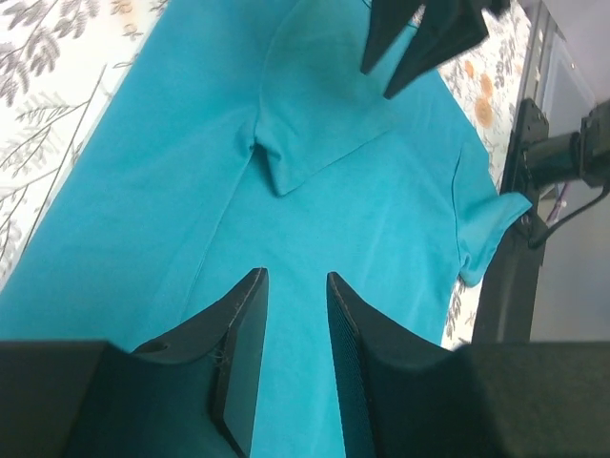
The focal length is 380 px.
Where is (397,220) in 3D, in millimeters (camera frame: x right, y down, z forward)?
(94, -11, 349)

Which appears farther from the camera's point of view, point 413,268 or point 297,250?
point 413,268

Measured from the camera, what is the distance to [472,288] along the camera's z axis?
414mm

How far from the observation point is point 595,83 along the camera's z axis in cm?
67.7

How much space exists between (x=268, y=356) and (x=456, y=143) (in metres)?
0.31

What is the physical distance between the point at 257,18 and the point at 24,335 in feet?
0.83

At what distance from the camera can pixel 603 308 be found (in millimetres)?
630

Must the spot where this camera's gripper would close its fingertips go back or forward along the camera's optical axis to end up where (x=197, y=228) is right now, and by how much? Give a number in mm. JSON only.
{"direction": "forward", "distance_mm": 90}

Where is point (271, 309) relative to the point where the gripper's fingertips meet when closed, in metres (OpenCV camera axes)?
(-0.017, 0.037, 0.116)

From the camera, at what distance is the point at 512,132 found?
1.649ft

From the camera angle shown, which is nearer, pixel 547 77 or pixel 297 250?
pixel 297 250

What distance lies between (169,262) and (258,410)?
11.8cm

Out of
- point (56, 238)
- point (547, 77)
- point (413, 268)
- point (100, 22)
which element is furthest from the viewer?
point (547, 77)

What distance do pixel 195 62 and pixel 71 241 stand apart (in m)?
0.14

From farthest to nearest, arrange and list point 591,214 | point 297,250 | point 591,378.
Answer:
point 591,214 > point 297,250 > point 591,378

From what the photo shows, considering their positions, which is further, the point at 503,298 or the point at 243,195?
the point at 503,298

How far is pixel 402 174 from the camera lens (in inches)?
14.01

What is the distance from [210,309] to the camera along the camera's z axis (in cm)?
9.9

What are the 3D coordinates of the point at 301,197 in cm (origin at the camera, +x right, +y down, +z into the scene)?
(0.3, -2.7, 29.1)

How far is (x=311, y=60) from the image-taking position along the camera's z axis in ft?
1.00

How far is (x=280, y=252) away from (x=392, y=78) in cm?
15.3

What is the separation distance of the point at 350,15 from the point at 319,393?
12.71 inches

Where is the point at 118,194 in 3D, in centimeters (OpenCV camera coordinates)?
(-10.3, -2.2, 21.3)

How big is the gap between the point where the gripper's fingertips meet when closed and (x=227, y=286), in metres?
0.11

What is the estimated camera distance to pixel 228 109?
258mm

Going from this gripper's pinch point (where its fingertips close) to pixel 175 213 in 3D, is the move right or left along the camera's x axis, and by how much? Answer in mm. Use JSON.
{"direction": "left", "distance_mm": 74}

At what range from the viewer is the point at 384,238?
33.9 centimetres
